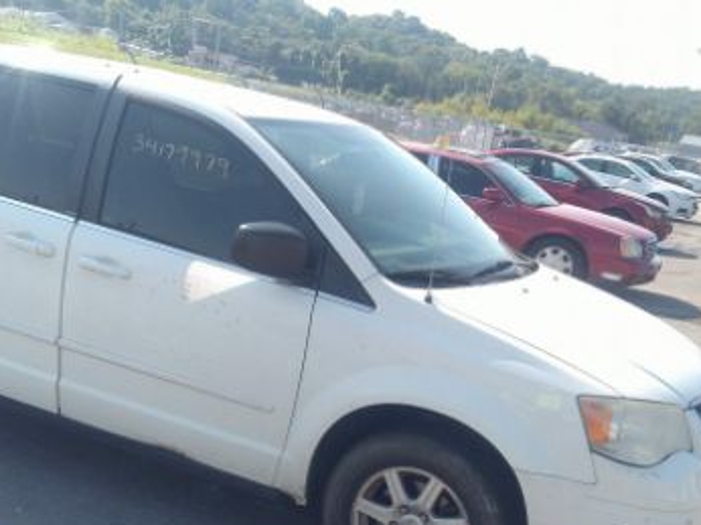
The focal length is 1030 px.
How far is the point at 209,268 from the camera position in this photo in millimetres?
4249

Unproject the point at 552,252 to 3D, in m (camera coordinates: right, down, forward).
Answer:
(2.39, -0.11, 12.41)

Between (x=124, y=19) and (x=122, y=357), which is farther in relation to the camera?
(x=124, y=19)

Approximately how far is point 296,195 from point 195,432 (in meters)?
1.08

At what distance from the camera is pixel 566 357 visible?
3.83 meters

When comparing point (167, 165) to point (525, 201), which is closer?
point (167, 165)

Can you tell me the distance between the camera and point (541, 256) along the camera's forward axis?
12.4m

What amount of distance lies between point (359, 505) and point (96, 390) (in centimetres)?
131

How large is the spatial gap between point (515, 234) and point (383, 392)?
878 cm

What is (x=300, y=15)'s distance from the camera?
1231cm

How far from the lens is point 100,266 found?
174 inches

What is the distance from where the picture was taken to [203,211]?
439 centimetres

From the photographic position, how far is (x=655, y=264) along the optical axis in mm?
12937

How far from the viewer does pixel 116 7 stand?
12.6 m

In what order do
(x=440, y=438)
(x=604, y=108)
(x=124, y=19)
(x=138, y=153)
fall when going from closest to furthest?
(x=440, y=438) < (x=138, y=153) < (x=124, y=19) < (x=604, y=108)

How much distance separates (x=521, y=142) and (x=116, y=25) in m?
25.0

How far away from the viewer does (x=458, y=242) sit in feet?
15.8

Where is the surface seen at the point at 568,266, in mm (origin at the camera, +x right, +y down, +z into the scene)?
(2593, 56, 12429)

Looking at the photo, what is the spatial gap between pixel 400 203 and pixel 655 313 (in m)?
8.19

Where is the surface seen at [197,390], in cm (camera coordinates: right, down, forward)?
(-64, 53, 425)

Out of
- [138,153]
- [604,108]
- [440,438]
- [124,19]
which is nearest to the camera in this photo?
[440,438]

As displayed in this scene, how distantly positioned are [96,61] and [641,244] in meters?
8.97

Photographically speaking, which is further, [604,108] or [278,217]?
[604,108]
